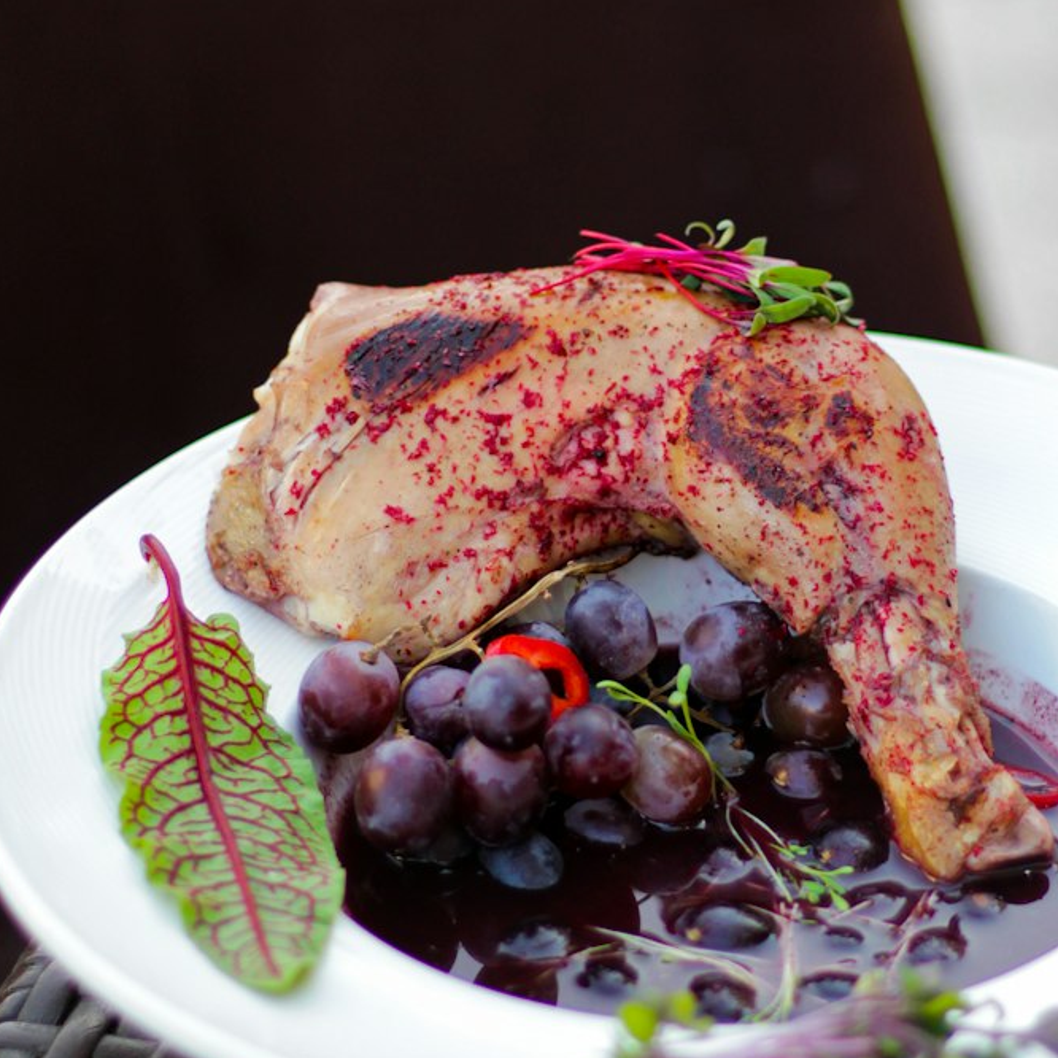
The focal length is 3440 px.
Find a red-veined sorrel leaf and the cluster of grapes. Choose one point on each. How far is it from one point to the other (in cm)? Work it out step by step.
Red-veined sorrel leaf: pixel (216, 791), depth ~ 61.8 cm
Cluster of grapes: pixel (563, 734), depth ~ 64.1 cm
Difference across the image ~ 6.1 cm
Depth difference = 64.1 - 61.8 = 2.3 cm
Distance = sqrt(difference across the image**2 + depth difference**2) = sqrt(6.1**2 + 2.3**2) = 6.5 cm
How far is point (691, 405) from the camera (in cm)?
68.8
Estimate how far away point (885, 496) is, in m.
0.671
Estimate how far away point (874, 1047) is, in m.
0.545
